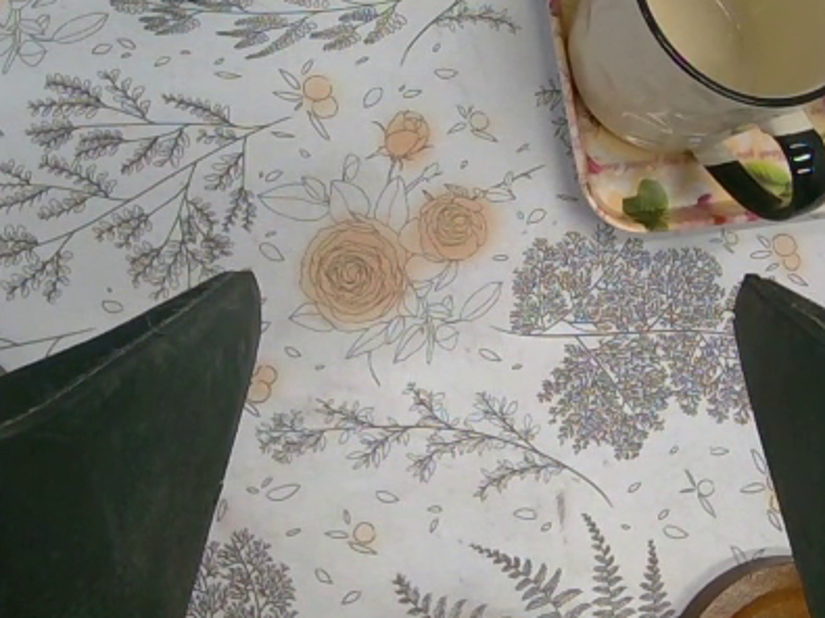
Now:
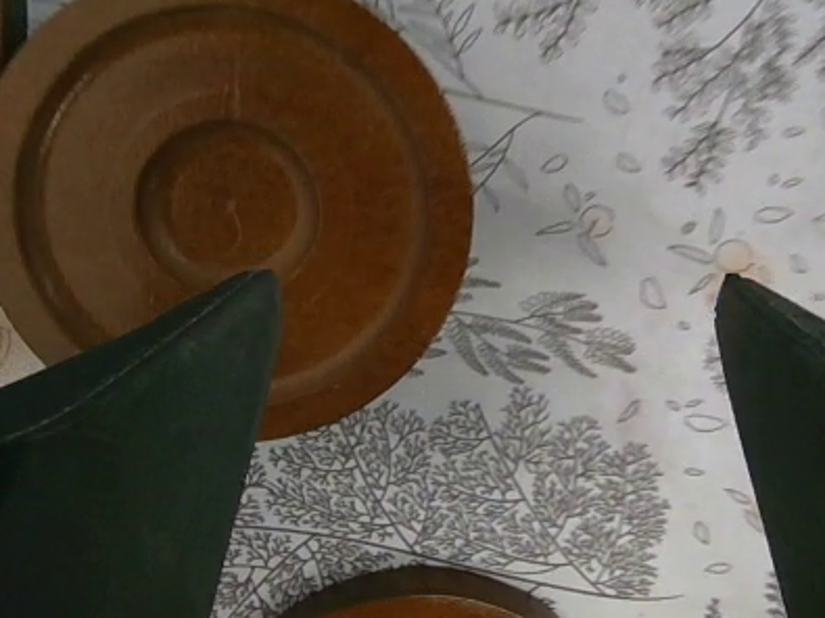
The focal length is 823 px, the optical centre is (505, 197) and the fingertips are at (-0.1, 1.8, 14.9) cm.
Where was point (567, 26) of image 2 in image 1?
[57, 274]
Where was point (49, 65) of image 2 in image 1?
out of view
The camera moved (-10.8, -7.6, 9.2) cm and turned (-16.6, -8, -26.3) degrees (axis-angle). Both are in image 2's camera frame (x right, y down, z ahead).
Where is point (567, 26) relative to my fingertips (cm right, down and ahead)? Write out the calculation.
Same point in image 1: (57, 274)
Lens distortion: small
With the camera's turn undone = (57, 274) rotated by (16.6, 8, 26.3) degrees = (241, -136)
Shift in x = 241 - 567 = -326 px
Pixels from centre = 241 - 505 = -264 px
Depth = (focal length · move right - pixels from centre · move ahead) / shift = (823 · (-10.8) - (-264) · 9.2) / (-326) = (-8888.4 - (-2428.8)) / (-326) = -6459.6 / (-326) = 19.8 cm
Right of the camera = (x - centre x) · depth / focal length = (567 - 505) · 19.8 / 823 = 1.5 cm
Down from the camera = (y - centre y) · depth / focal length = (26 - 197) · 19.8 / 823 = -4.1 cm
Offset = (right, down, depth) - fingertips = (1.5, -4.1, 19.8) - (-0.1, 1.8, 14.9) = (1.6, -5.9, 4.9) cm
Would the fingertips close on that exact spot? no
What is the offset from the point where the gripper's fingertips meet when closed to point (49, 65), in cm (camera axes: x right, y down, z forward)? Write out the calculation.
Same point in image 1: out of view, so can't triangulate
Depth ≈ 17.3 cm
Right of the camera = (x - centre x) · depth / focal length = (49 - 505) · 17.3 / 823 = -9.6 cm
Down from the camera = (y - centre y) · depth / focal length = (65 - 197) · 17.3 / 823 = -2.8 cm
Offset = (right, down, depth) - fingertips = (-9.6, -2.8, 17.3) - (-0.1, 1.8, 14.9) = (-9.5, -4.6, 2.4) cm
Would the fingertips close on that exact spot? no
